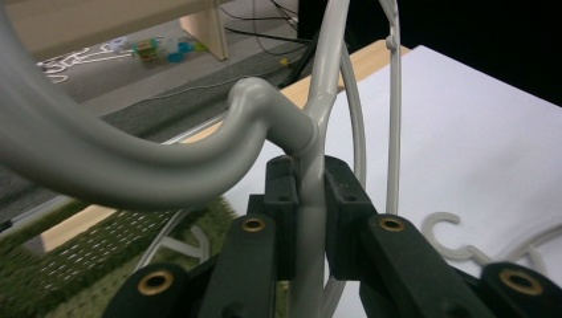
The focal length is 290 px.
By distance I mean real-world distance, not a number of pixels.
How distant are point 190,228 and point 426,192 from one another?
1.068 ft

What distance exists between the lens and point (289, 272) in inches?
3.16

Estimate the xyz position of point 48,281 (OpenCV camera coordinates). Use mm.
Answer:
(-252, 134, 310)

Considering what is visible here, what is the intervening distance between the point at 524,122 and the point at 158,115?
4.885ft

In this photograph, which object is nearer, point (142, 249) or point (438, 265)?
point (438, 265)

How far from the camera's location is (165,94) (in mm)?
1624

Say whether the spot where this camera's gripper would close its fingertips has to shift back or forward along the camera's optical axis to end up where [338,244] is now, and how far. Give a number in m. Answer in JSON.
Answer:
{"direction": "back", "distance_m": 0.033}

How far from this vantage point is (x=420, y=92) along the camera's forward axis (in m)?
0.537

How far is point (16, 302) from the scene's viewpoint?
0.991 feet

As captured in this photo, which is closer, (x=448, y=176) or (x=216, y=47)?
(x=448, y=176)

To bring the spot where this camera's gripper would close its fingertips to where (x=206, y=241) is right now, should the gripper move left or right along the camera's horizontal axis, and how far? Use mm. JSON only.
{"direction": "left", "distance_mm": 101}

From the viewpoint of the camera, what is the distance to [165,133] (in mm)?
1437

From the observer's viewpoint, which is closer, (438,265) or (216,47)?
(438,265)

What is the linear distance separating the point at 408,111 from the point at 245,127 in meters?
0.501

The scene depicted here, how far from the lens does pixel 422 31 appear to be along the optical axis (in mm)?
1005

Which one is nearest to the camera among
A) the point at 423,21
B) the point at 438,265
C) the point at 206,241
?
the point at 438,265

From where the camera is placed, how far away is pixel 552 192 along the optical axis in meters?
0.395

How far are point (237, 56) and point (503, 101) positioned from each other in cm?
157.0

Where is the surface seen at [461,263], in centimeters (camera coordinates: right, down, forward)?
(21.7, 12.4, 33.8)

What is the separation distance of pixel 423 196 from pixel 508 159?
159 mm

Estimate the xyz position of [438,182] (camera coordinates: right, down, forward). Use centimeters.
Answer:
(22.9, 3.4, 41.2)

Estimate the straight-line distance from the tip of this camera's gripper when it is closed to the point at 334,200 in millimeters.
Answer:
32

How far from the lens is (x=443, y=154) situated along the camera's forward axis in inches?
17.49

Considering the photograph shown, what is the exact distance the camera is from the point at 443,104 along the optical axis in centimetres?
51.4

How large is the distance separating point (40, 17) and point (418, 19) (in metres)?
1.483

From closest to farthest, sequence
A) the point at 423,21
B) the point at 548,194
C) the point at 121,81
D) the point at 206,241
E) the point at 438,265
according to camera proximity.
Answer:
the point at 438,265, the point at 206,241, the point at 548,194, the point at 423,21, the point at 121,81

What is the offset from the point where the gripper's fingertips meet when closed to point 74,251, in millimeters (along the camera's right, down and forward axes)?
(-232, 94, 195)
